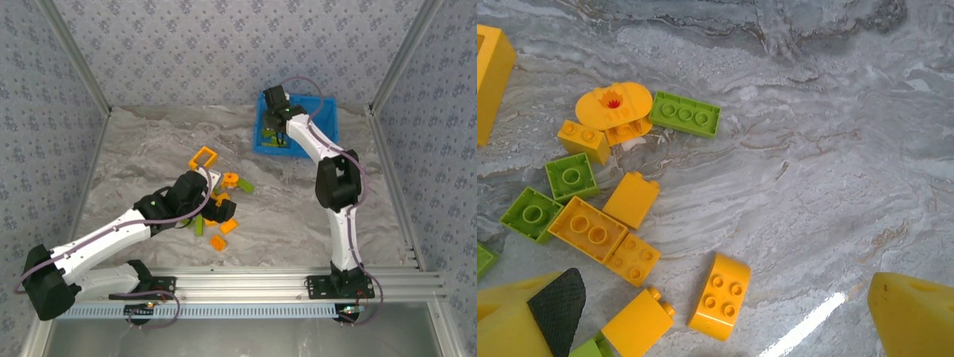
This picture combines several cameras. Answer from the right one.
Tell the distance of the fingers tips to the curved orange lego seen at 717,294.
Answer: ~14.5 cm.
